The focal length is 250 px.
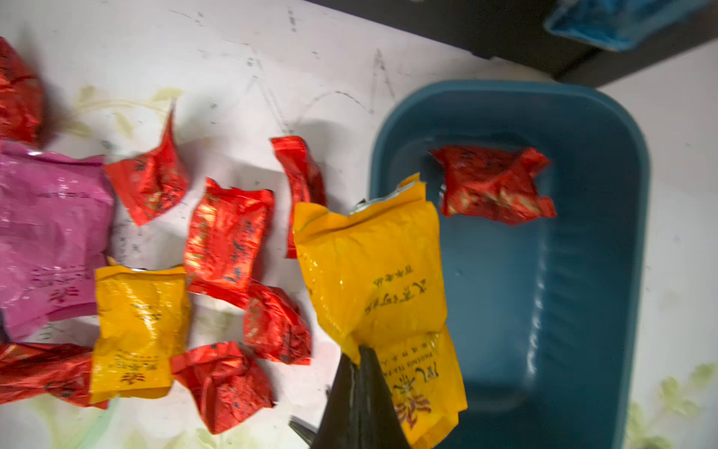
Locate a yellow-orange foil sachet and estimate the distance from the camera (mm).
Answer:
(373, 272), 85 mm

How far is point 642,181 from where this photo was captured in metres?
0.148

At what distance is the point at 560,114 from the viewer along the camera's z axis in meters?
0.161

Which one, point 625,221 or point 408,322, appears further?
point 625,221

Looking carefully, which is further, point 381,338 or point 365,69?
point 365,69

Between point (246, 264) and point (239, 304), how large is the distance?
0.038 metres

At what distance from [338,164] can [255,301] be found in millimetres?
121

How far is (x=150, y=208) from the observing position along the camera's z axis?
214mm

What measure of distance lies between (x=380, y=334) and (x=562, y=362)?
19.7 cm

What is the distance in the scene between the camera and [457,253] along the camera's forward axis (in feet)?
0.711

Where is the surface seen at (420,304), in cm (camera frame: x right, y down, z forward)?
(2.4, 2.8, 9.1)

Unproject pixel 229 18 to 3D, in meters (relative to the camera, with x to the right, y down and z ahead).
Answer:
(-0.109, -0.162, 0.217)

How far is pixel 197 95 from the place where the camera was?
8.73 inches

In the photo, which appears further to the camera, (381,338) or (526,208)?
(526,208)

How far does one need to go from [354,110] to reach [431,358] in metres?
0.186

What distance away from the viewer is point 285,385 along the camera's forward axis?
23.0 cm

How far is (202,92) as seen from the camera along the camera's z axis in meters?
0.221

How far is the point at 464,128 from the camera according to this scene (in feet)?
0.654
